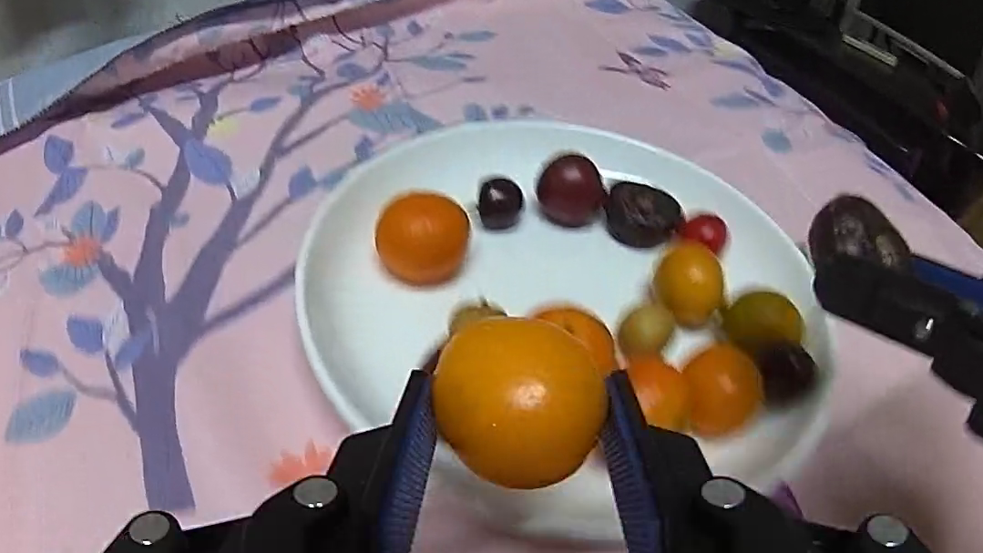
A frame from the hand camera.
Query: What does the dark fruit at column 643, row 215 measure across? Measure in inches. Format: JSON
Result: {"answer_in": 1.6}
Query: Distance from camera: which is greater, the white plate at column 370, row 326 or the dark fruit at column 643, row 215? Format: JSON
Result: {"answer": "dark fruit"}
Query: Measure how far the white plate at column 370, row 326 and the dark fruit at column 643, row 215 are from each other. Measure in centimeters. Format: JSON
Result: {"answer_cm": 15.8}
